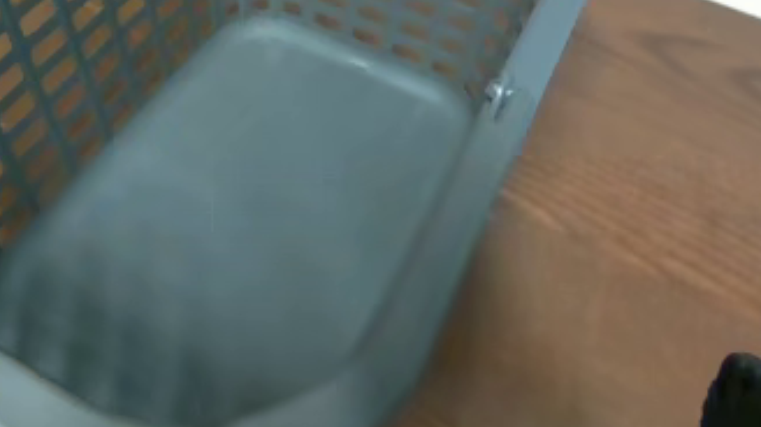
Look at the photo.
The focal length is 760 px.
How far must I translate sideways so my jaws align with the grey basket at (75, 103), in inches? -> 7 to the left
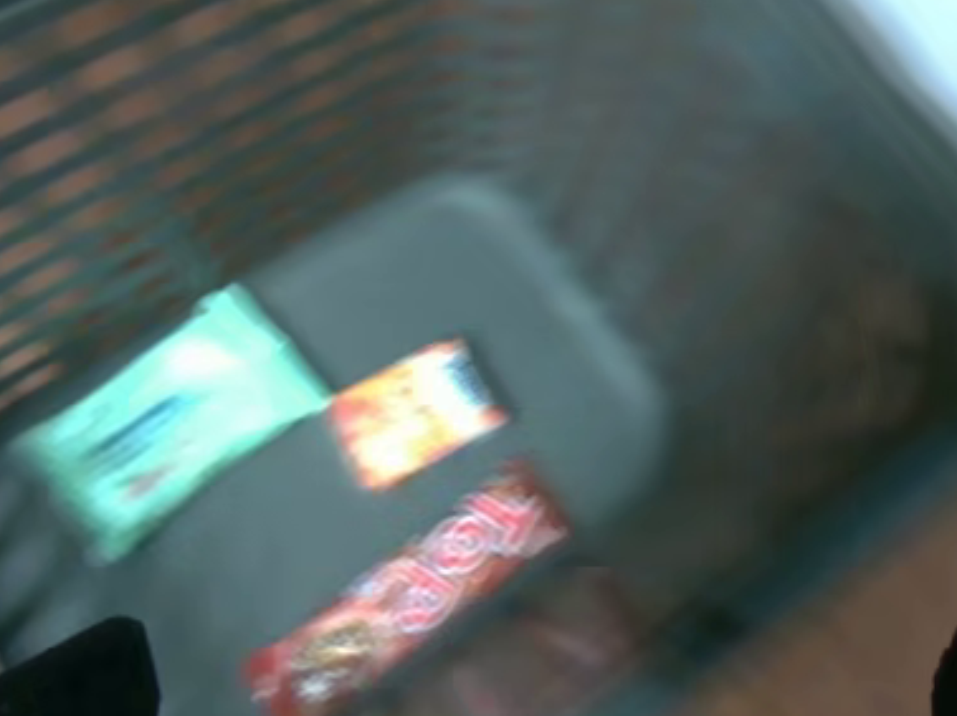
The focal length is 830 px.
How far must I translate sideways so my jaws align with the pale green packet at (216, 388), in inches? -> 7 to the left
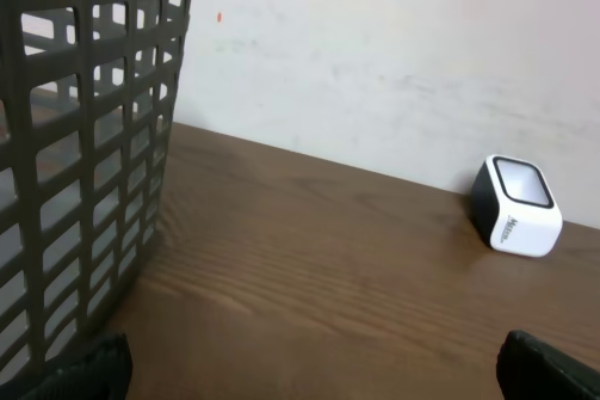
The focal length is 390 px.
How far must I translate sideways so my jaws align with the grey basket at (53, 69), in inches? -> 3 to the left
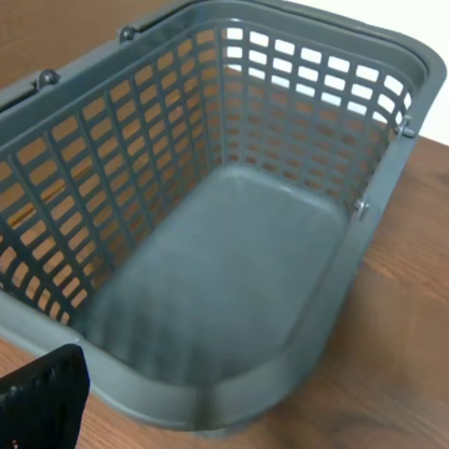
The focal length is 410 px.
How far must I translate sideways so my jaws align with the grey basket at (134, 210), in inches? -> 7 to the left
